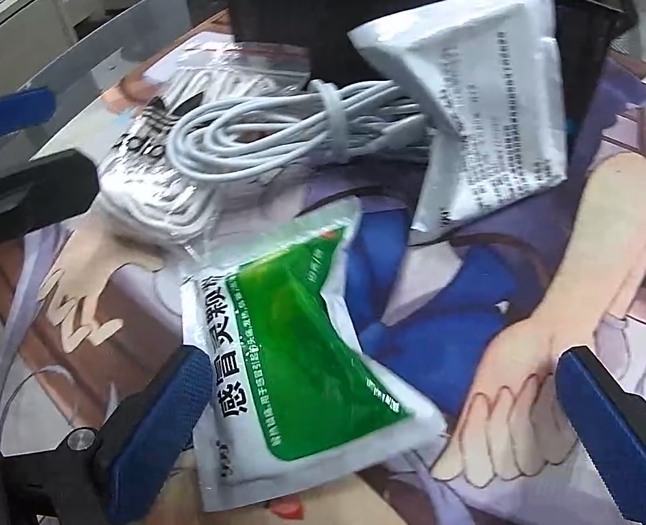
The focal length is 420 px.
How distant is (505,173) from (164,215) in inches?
4.74

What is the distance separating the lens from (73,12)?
1288 mm

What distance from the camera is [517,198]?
5.32 inches

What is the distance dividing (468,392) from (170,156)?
125 millimetres

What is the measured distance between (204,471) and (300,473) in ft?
0.093

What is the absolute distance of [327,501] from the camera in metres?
0.099

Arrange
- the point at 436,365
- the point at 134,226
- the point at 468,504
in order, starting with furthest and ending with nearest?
the point at 134,226, the point at 436,365, the point at 468,504

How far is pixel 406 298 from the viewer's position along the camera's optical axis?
0.130m

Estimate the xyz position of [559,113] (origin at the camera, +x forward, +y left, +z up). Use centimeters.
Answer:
(12.3, -8.2, 5.2)

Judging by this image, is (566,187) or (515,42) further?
(566,187)

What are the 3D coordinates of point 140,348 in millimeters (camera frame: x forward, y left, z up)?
(132, 63, -30)

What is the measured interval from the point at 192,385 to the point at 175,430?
0.049ft

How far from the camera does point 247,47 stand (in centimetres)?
18.8

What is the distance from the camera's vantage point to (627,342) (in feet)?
0.354

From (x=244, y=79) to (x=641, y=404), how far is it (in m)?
0.189

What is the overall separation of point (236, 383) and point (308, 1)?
151mm

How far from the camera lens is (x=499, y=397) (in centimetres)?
10.8

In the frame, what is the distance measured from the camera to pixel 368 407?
10.3cm

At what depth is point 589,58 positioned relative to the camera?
11.1 centimetres

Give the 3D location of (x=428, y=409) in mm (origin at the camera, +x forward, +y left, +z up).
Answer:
(106, -27, -41)

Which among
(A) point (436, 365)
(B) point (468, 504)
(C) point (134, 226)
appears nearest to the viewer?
(B) point (468, 504)

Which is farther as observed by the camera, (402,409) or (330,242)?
(330,242)
